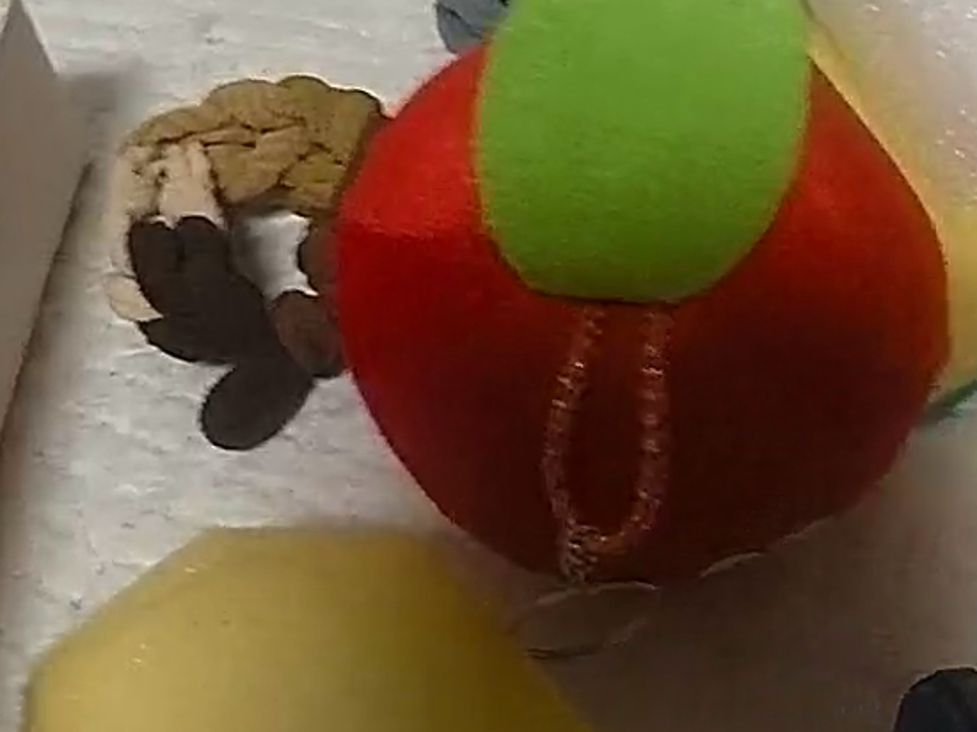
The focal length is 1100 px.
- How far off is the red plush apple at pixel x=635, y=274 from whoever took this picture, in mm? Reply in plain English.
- The red plush apple at pixel x=635, y=274 appears at a camera distance of 97 mm.
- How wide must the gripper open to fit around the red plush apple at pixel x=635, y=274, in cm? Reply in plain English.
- A gripper closing on the red plush apple at pixel x=635, y=274 needs an opening of about 6.1 cm.
